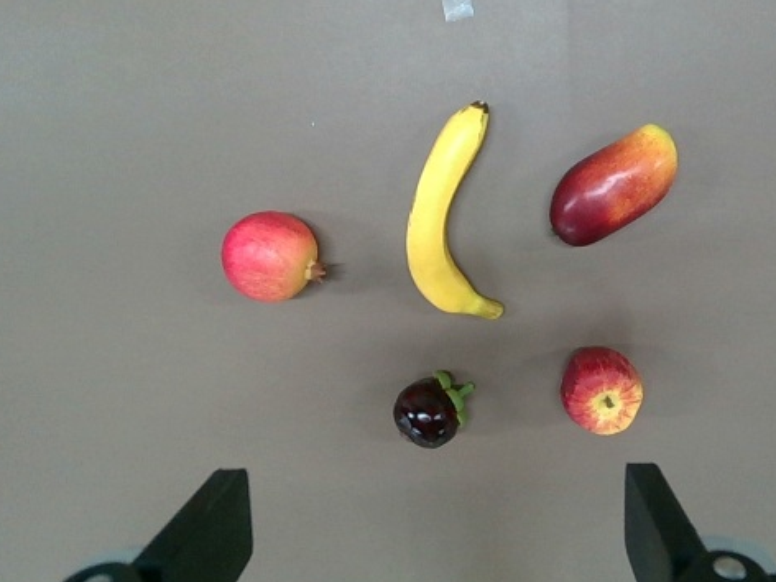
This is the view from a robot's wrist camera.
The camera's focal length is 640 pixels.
> After mirroring the image horizontally, which of the two has the larger x coordinate, the banana or the evenly red round fruit at (270, 262)?
A) the banana B) the evenly red round fruit
B
> Between the claim that the evenly red round fruit at (270, 262) is further left than the apple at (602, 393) and the claim that the apple is further left than the evenly red round fruit at (270, 262), which is mistaken, the second claim or the first claim?
A) the first claim B) the second claim
B
> After releasing the apple, which way in the camera image should the wrist move to get to the banana, left or right?
A) right B) left
B
